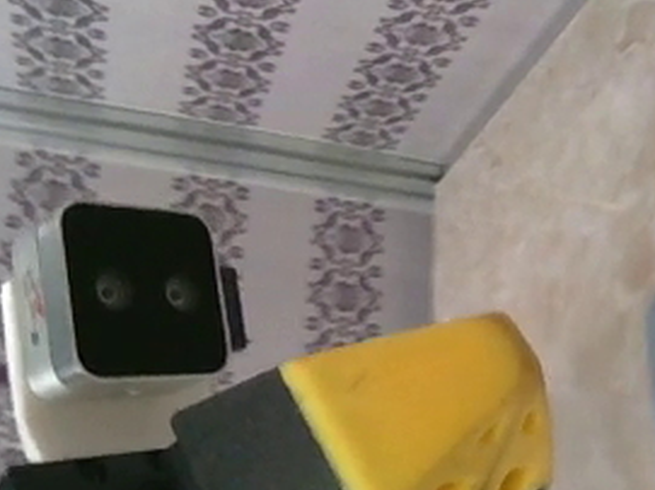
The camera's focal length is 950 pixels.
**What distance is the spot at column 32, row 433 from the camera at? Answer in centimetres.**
21.9 cm.

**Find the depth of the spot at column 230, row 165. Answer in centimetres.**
91.5 cm.

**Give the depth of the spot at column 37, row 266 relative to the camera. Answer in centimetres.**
22.0 cm.

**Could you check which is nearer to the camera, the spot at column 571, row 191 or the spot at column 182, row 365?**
The spot at column 182, row 365.

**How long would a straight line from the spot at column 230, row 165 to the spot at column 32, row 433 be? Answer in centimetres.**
70.6 cm.

